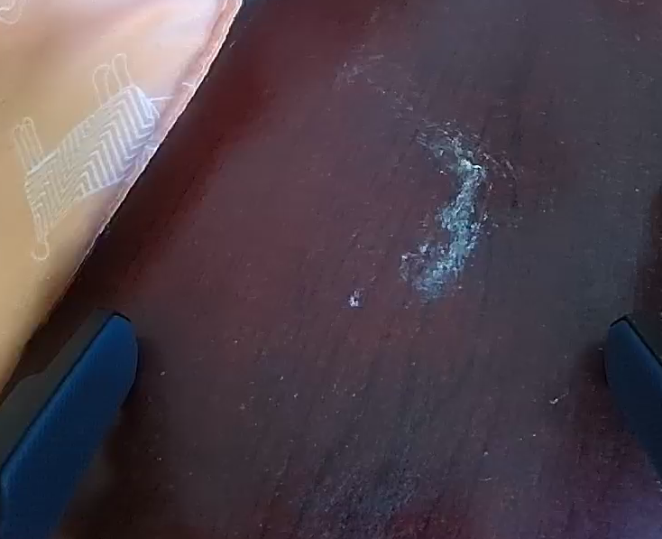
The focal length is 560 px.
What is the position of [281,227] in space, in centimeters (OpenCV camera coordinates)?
(-1.1, -0.9, 12.1)

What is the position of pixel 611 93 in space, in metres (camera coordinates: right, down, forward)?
(0.076, -0.045, 0.132)

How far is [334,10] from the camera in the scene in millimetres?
148

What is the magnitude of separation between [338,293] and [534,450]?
50 millimetres

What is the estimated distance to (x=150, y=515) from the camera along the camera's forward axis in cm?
9.6

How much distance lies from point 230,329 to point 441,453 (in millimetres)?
47

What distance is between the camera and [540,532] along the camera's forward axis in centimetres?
9.1

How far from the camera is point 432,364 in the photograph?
107 millimetres

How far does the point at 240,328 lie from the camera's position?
0.367 feet

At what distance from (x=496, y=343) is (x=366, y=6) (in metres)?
0.101

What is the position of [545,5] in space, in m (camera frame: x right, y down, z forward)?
(0.065, -0.078, 0.146)

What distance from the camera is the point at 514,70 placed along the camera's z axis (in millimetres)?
136

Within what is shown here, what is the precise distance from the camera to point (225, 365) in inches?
4.28

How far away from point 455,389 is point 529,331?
0.019 meters

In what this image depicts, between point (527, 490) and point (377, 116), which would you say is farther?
point (377, 116)

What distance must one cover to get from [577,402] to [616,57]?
99 millimetres

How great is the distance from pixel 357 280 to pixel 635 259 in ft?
0.204

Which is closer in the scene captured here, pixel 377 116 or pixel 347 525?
pixel 347 525

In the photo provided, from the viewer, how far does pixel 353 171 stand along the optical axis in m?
0.126

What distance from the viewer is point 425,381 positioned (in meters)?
0.106
